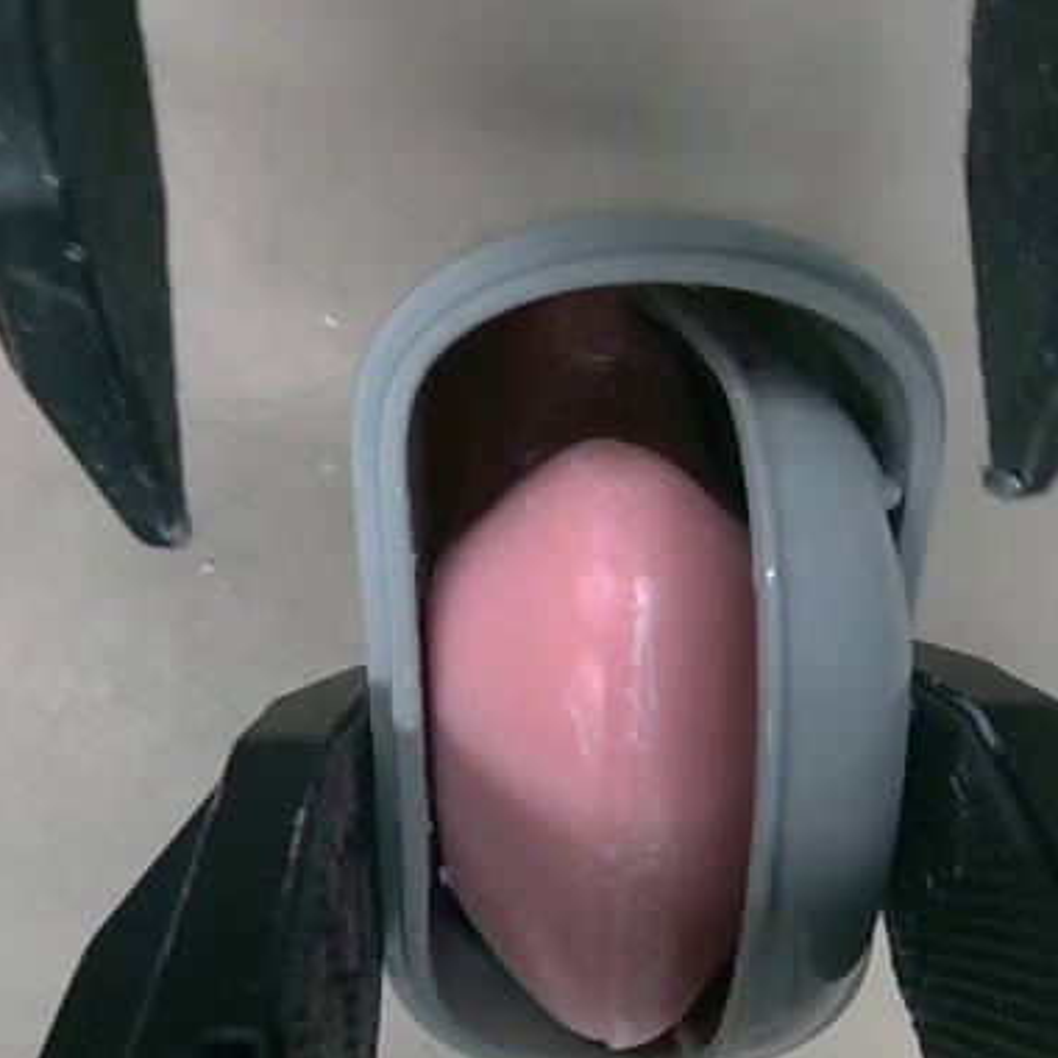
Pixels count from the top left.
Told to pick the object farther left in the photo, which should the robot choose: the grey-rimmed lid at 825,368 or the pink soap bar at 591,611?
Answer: the pink soap bar
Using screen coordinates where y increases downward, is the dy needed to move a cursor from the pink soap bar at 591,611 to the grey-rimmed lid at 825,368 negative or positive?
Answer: negative
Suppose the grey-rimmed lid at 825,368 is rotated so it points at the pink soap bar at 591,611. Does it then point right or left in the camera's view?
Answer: left
